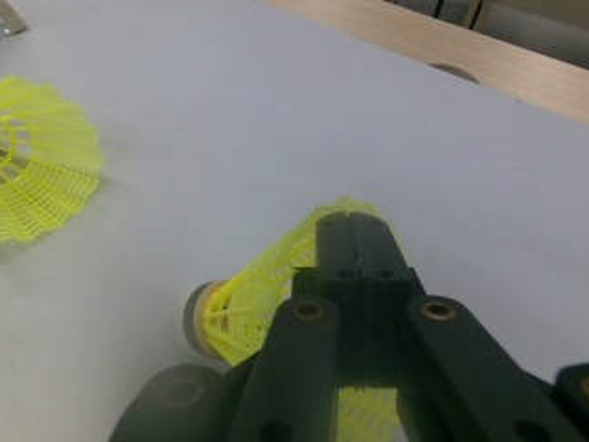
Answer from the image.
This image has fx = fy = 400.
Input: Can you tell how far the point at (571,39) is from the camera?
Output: 144.0cm
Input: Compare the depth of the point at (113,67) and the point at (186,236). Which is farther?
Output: the point at (113,67)
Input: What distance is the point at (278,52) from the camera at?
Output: 26.4cm
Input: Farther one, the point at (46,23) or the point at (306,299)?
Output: the point at (46,23)
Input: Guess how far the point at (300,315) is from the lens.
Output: 7.1cm
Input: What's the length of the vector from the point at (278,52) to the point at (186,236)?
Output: 14.9cm
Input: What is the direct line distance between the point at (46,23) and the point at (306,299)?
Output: 30.0cm
